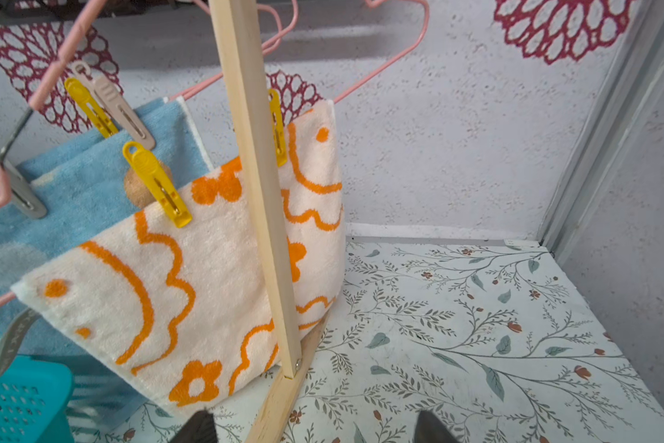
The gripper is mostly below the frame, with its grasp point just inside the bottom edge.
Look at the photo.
My fingers need to get to the yellow plastic clothespin at (145, 170). Left or right, up or down, forward or back, by how much each, in m?
About 0.103 meters to the left, 0.052 meters up and 0.121 meters forward.
Is the grey tag at (2, 356) inside 0.1 meters of the manipulator's finger tips?
nope
Is the white towel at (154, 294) leftward or rightward of the gripper?
Should be left.
How far does the hand need to go straight ahead to be even with the white towel, in m?
About 0.118 meters, forward only.
